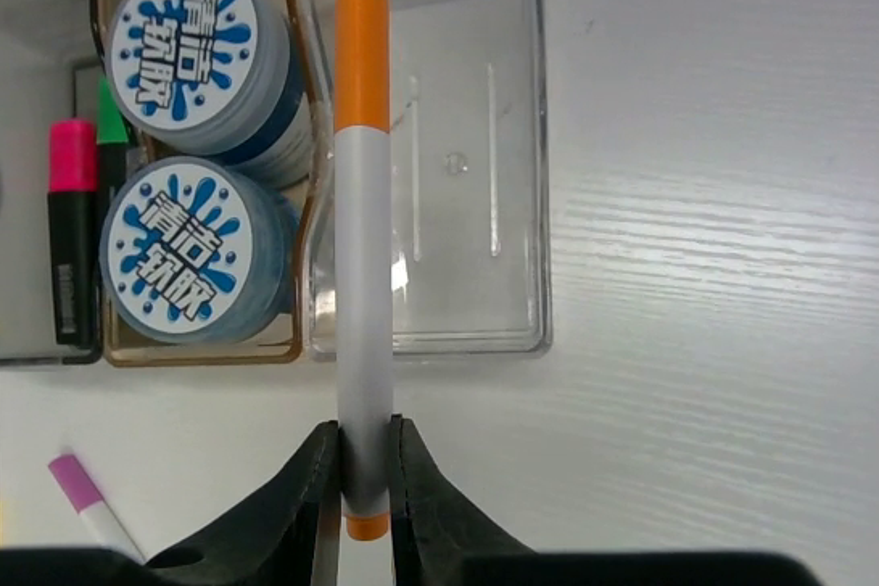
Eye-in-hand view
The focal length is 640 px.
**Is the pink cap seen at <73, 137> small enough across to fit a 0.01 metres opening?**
No.

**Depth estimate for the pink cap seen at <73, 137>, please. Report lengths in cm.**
Approx. 29.4 centimetres.

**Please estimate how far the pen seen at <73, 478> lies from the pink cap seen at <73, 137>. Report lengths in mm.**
Approx. 163 millimetres.

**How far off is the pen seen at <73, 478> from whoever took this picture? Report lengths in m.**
Approx. 0.309 metres.

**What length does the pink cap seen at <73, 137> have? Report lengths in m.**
Approx. 0.033 metres.

